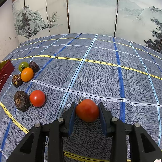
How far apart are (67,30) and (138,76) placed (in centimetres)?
89.3

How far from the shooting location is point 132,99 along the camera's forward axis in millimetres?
124

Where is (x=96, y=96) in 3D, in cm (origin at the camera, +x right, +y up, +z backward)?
(2.7, -2.9, -13.6)

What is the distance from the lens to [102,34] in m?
0.683

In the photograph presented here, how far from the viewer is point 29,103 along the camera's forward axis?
0.124m

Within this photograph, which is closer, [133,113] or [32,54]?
[133,113]

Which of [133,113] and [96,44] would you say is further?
[96,44]

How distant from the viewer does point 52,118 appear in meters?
0.112

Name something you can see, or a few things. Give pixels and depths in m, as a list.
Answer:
- red tomato (87, 110): 0.094 m
- plaid tablecloth (99, 75): 0.173 m
- small green tomato (23, 66): 0.188 m
- orange tomato (27, 74): 0.163 m

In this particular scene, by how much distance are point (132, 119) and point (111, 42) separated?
0.358 m

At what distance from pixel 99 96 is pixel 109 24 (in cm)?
77.5

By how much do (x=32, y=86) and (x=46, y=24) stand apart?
4.046 ft

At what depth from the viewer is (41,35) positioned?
104.6 centimetres

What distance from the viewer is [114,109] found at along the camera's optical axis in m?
0.116

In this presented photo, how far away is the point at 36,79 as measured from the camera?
178 millimetres

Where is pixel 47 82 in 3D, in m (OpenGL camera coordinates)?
(-0.077, -0.003, -0.168)

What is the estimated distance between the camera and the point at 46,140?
0.278ft

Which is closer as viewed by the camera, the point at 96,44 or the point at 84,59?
the point at 84,59
